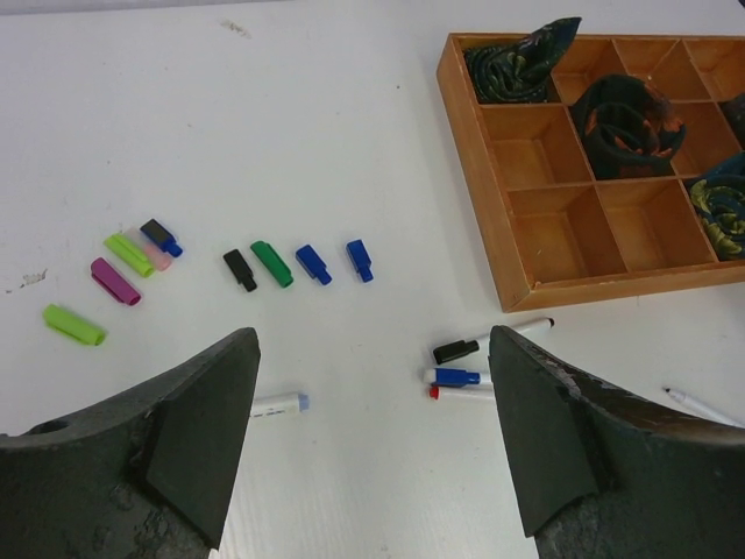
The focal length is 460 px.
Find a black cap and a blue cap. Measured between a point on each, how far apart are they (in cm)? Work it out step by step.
Black cap: at (234, 259), depth ~ 34.1 cm
Blue cap: at (309, 259), depth ~ 35.1 cm
Gap in the image plane ~ 5.5 cm
Depth gap = 35.1 - 34.1 = 1.0 cm
Distance = sqrt(gap in the image plane**2 + depth gap**2) = sqrt(5.5**2 + 1.0**2) = 5.6 cm
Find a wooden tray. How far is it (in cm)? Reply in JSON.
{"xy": [570, 238], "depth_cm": 40.4}
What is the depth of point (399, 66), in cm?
45.7
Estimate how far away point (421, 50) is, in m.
0.470
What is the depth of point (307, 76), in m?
0.434
